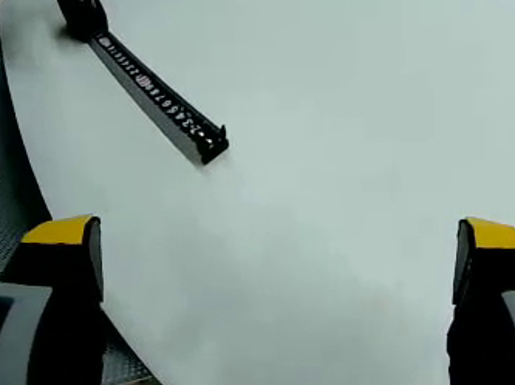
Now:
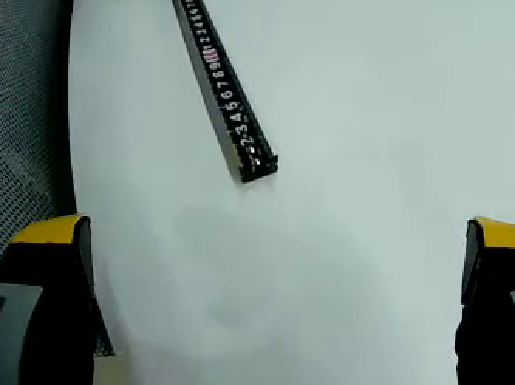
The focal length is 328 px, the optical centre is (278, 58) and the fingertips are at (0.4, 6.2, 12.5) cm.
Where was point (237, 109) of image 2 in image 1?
[179, 110]
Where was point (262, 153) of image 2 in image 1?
[211, 133]
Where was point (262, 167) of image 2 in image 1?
[215, 144]
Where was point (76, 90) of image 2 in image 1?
[28, 134]
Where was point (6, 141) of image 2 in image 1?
out of view
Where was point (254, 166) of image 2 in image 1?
[208, 145]
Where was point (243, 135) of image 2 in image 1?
[191, 126]
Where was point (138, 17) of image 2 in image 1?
[70, 73]
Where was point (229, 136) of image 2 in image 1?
[180, 131]
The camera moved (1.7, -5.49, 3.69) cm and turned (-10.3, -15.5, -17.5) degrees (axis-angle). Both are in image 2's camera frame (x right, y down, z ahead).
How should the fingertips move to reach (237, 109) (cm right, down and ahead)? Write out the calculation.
In image 1: (179, 110)
Lens distortion: small
Without the rotation = (179, 110) rotated by (10.3, 15.5, 17.5) degrees = (268, 33)
Disparity in y = 33 − 109 = -76 px
Pixels from centre = 33 − 58 = -25 px
Depth = (focal length × move down − pixels from centre × move ahead) / disparity = (328 × (-5.49) − (-25) × 3.69) / (-76) = (-1800.72 − (-92.25)) / (-76) = -1708.47 / (-76) = 22.5 cm
Right of the camera = (x − centre x) × depth / focal length = (237 − 278) × 22.5 / 328 = -2.8 cm
Down from the camera = (y − centre y) × depth / focal length = (109 − 58) × 22.5 / 328 = 3.5 cm
From the fingertips = (right, down, depth) − fingertips = (-2.8, 3.5, 22.5) − (0.4, 6.2, 12.5) = (-3.2, -2.7, 10.0) cm
Between the fingers? no
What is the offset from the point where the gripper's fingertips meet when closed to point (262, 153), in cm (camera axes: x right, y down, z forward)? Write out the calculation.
In image 1: (211, 133)
Lens distortion: small
Without the rotation = (211, 133) rotated by (10.3, 15.5, 17.5) degrees = (290, 63)
Disparity in y = 63 − 153 = -90 px
Pixels from centre = 63 − 58 = 5 px
Depth = (focal length × move down − pixels from centre × move ahead) / disparity = (328 × (-5.49) − 5 × 3.69) / (-90) = (-1800.72 − 18.45) / (-90) = -1819.17 / (-90) = 20.2 cm
Right of the camera ≈ -1.0 cm
Down from the camera ≈ 6.0 cm
From the fingertips = (right, down, depth) − fingertips = (-1.0, 6.0, 20.2) − (0.4, 6.2, 12.5) = (-1.4, -0.2, 7.7) cm
Between the fingers? no
